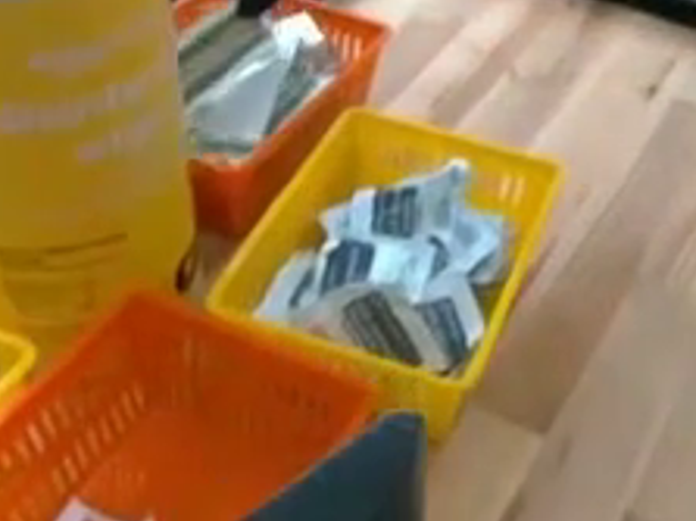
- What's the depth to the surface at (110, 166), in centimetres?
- I'd estimate 38.2 cm.
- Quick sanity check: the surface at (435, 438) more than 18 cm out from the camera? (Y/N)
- Y
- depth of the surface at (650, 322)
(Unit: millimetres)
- 485 mm from the camera.
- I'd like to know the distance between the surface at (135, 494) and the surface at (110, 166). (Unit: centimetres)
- approx 12.9 cm
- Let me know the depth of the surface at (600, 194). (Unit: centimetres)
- Close to 55.7 cm.
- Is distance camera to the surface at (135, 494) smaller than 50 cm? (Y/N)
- Y
